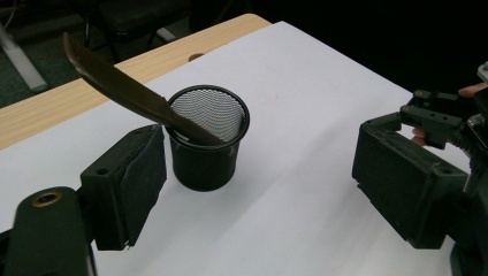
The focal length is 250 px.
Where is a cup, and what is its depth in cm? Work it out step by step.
Position in the image: (205, 104)
Edges: (207, 85), (207, 190)
Span in pixels = 190 − 85 = 105 px
Actual span ≈ 12.6 cm
Distance = focal length × actual span ÷ span in pixels = 250 × 12.6 ÷ 105 = 30.0 cm
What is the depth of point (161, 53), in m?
0.503
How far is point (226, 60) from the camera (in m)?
0.480
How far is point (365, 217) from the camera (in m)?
0.323
